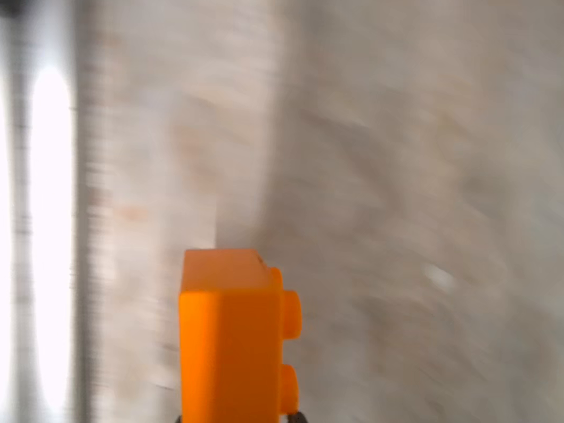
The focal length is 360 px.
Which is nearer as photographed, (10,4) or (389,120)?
(10,4)

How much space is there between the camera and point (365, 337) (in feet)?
0.477

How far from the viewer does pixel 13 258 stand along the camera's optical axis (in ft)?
0.350

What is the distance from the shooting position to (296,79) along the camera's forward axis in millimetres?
126

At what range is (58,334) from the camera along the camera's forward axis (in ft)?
0.372

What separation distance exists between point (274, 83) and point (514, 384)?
15.8 cm

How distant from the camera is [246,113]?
0.122m

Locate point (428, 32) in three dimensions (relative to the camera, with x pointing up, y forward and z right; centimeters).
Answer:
(5.9, 13.7, 5.1)

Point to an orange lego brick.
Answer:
[224,330]

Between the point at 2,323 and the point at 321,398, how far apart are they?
120 millimetres

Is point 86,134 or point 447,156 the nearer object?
point 86,134

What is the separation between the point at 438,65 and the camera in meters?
0.140

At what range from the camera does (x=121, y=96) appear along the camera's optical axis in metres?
0.111

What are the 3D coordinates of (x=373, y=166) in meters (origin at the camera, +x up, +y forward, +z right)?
(0.015, 0.137, 0.032)

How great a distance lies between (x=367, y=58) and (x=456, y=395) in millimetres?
133

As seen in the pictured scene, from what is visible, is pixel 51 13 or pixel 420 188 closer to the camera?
pixel 51 13

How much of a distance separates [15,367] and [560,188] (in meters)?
0.217

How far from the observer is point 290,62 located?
0.124m
